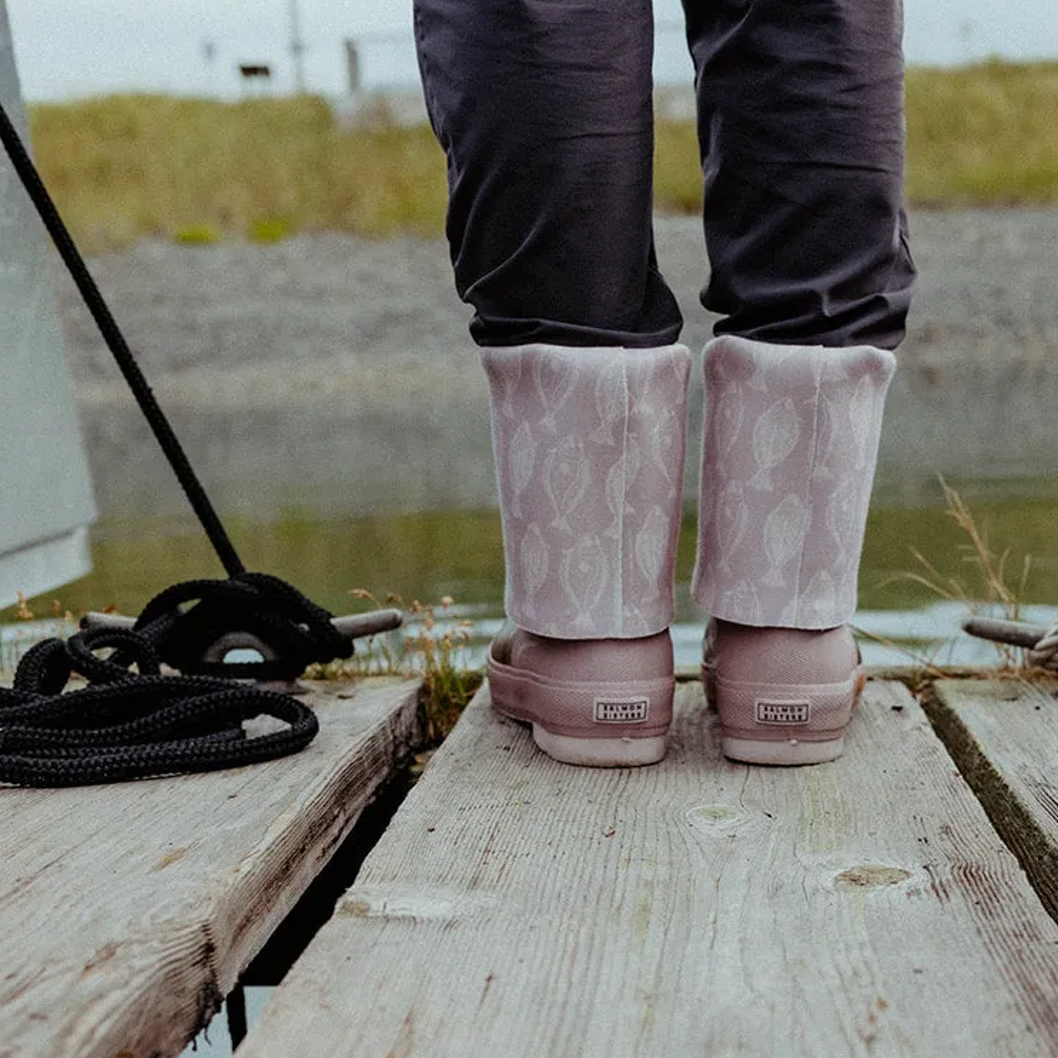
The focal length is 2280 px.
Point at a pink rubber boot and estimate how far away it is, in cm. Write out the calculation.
Location: (786, 538)
Endpoints: (777, 762), (796, 347)
Span in the image = √((796 - 777)² + (762 - 347)²) = 415 px
True span ≈ 28.1 cm
Depth = focal length · true span / span in the image = 2280 · 28.1 / 415 = 154.4 cm
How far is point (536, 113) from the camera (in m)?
1.45
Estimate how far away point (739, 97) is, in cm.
151.1
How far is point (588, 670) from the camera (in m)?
1.52
